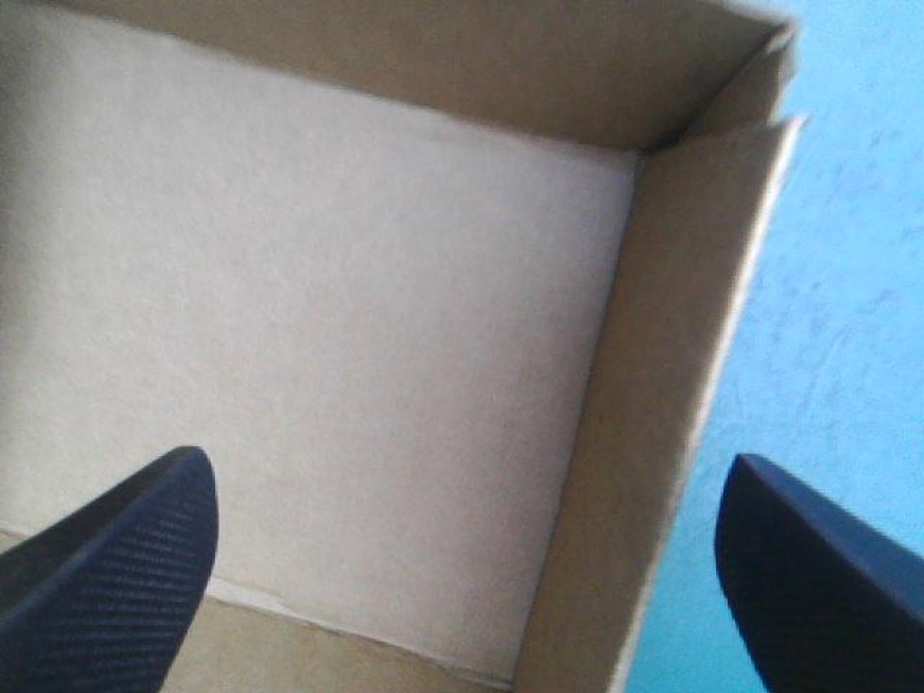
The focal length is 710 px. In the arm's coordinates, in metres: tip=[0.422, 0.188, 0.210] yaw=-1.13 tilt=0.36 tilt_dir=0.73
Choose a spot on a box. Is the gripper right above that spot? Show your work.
Box: at (165, 246)
Spot straight below the gripper: (500, 402)
Gap right in the image ≈ -0.117 m
Gap up in the image ≈ 0.051 m
Image right, in the arm's axes = (cos(yaw), sin(yaw)) = (cos(-1.13), sin(-1.13)) = (0.427, -0.904)
Image up, in the arm's axes = (-sin(yaw), cos(yaw)) = (0.904, 0.427)
Move = gap right × image right + gap up × image up = -0.117 × (0.427, -0.904) + 0.051 × (0.904, 0.427) = (-0.004, 0.128) m
Goal = tip + move = (0.422, 0.188) + (-0.004, 0.128) = (0.418, 0.316) m
Length of the move = √((-0.004)² + 0.128²) = 0.128 m
Lined up (within 0.02 m)? 0.128 ≥ 0.02, so no
